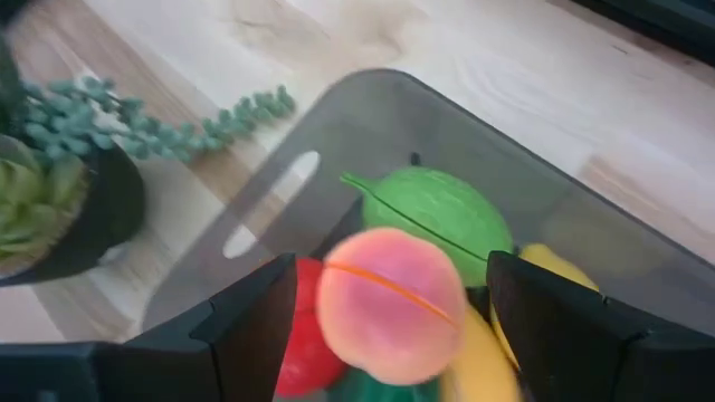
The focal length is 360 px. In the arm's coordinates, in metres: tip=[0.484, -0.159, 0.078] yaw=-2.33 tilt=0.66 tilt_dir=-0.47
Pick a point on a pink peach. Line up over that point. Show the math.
Pink peach: pixel (389, 304)
Where the gripper would land: (397, 268)
Error right in the image ≈ -0.003 m
Error up in the image ≈ -0.011 m
Image right, in the arm's axes = (cos(yaw), sin(yaw)) = (cos(-2.33), sin(-2.33)) = (-0.688, -0.725)
Image up, in the arm's axes = (-sin(yaw), cos(yaw)) = (0.725, -0.688)
Move = error right × image right + error up × image up = -0.003 × (-0.688, -0.725) + (-0.011) × (0.725, -0.688) = (-0.006, 0.010) m
New position = tip + move = (0.484, -0.159) + (-0.006, 0.010) = (0.478, -0.149) m
Distance to move = √((-0.006)² + 0.010²) = 0.012 m
Lined up before moving (within 0.02 m)? 0.012 < 0.02, so yes
